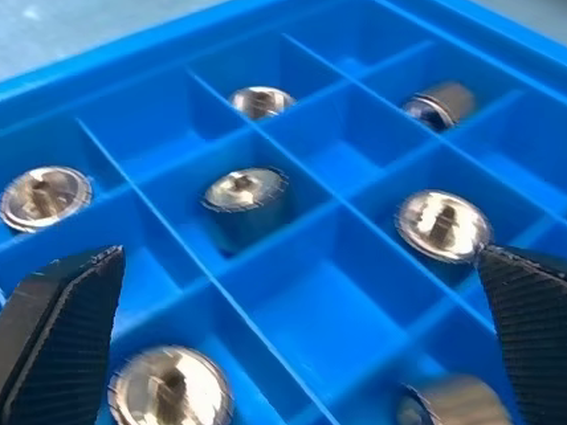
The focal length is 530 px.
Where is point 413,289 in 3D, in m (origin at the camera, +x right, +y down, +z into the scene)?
(0.044, 0.026, 0.184)

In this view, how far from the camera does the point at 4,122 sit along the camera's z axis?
19.0 cm

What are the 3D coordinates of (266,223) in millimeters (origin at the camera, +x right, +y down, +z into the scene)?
(-7, 4, 203)

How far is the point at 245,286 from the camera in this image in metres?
0.187

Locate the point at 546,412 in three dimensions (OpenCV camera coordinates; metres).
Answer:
(0.040, 0.031, 0.084)

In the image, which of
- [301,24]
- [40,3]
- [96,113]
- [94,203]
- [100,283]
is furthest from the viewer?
[40,3]

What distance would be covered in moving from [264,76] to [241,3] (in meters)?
0.038

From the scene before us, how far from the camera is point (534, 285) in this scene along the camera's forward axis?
0.089 metres

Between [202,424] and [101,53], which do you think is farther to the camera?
[101,53]

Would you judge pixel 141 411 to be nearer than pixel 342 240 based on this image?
Yes

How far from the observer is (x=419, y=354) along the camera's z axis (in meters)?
0.177

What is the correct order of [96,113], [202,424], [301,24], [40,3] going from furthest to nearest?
[40,3]
[301,24]
[96,113]
[202,424]

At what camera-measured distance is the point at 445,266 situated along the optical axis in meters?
0.195

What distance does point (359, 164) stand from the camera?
0.247 meters

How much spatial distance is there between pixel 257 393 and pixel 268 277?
0.135 ft

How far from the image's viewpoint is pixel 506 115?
23.5 centimetres

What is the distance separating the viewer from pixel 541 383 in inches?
3.39

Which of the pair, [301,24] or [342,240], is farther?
[301,24]

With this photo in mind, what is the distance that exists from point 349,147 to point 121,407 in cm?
15.5

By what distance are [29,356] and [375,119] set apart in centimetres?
19.5

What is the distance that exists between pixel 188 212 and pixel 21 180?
6.7cm

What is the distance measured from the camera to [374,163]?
0.805 feet
